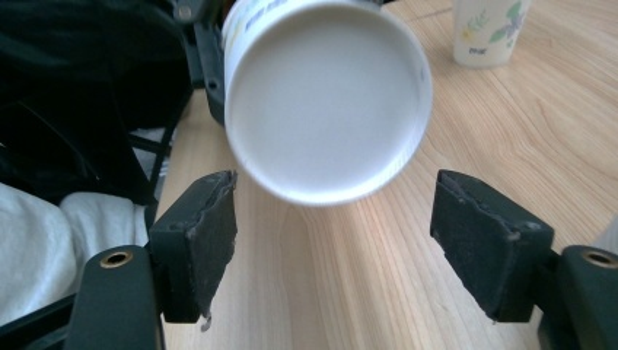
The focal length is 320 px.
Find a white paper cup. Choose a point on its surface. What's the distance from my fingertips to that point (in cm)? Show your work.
Where the fingertips would meet: pixel (333, 193), depth ≈ 11.2 cm
White paper cup: pixel (328, 76), depth ≈ 8.1 cm
Ahead = object depth − fingertip depth = 8.1 − 11.2 = -3.1 cm
Right of the fingertips ≈ -0.4 cm
Down from the fingertips ≈ -3.1 cm
Total distance = √(ahead² + right² + down²) = √((-3.1)² + (-0.4)² + (-3.1)²) = 4.4 cm
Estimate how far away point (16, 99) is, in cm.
33.9
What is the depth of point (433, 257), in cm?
20.2
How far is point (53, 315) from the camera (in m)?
0.063
